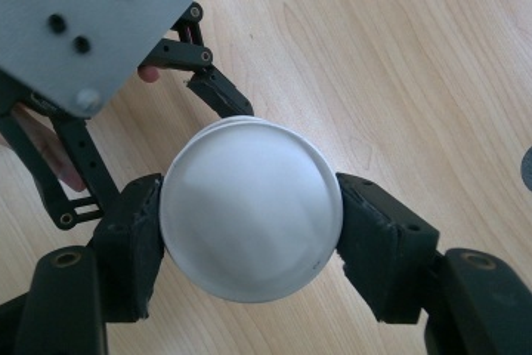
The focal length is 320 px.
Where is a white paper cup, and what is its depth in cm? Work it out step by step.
Pixel: (251, 204)
Edge pixels: (175, 161), (325, 261)
Apparent size = √((325 − 175)² + (261 − 161)²) = 180 px
Real size ≈ 5.0 cm
Distance from the camera = focal length × real size ÷ apparent size = 320 × 5.0 ÷ 180 = 8.9 cm
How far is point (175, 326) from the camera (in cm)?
28.6
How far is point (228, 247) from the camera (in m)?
0.090
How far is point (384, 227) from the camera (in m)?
0.074
